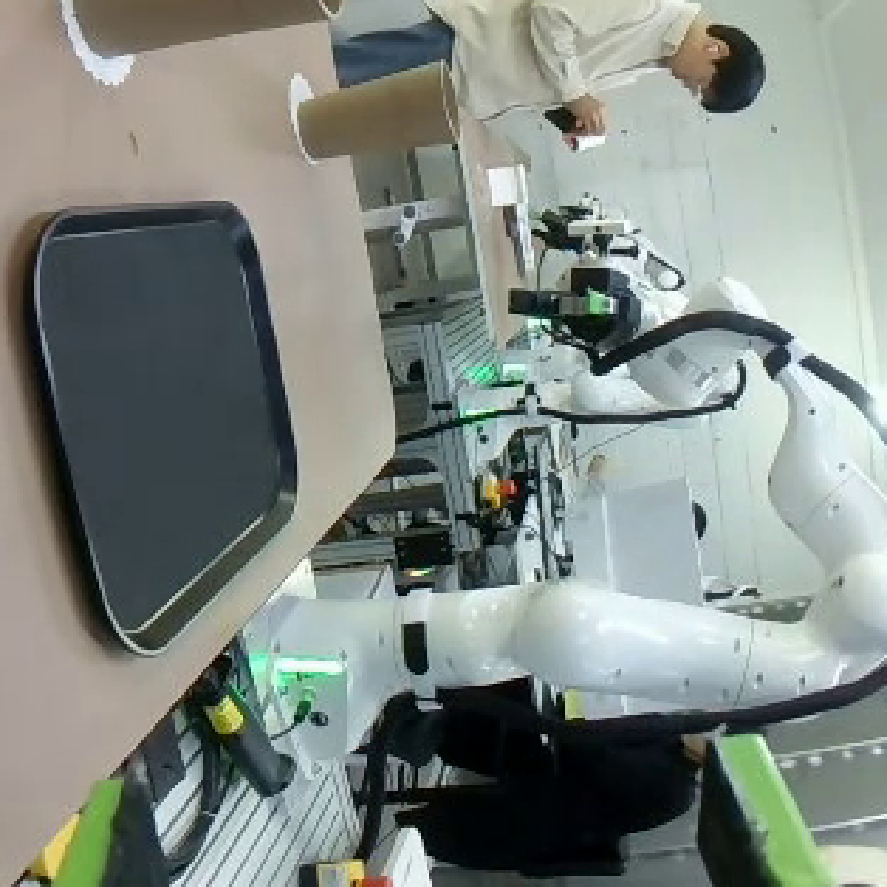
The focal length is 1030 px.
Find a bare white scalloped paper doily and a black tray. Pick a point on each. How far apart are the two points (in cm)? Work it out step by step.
Bare white scalloped paper doily: pixel (111, 69), depth ≈ 63.0 cm
Black tray: pixel (162, 379), depth ≈ 66.2 cm
Difference in the image plane ≈ 20.8 cm
Depth difference = 66.2 - 63.0 = 3.2 cm
Distance = √(difference in the image plane² + depth difference²) = √(20.8² + 3.2²) = 21.0 cm
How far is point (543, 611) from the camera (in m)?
1.060
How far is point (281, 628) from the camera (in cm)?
112.6
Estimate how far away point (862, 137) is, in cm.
475.8
